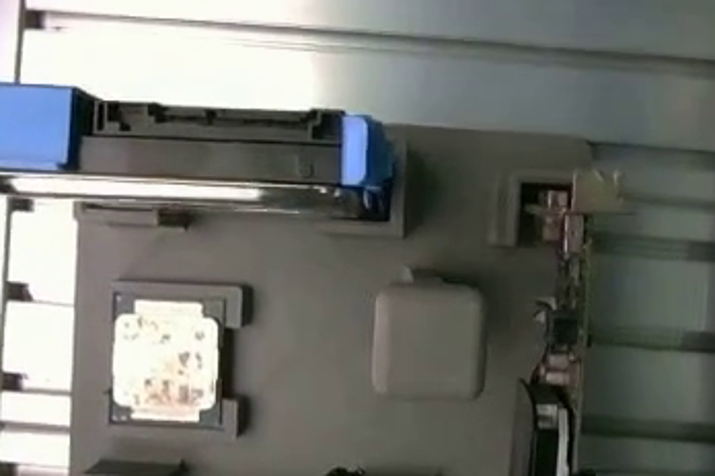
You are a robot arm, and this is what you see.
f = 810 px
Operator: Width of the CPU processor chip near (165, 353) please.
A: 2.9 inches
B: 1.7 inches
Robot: B
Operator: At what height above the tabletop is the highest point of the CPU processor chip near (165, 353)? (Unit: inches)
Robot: 0.9 inches
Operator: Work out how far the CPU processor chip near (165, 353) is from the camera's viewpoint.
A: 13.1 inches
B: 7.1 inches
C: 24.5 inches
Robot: A
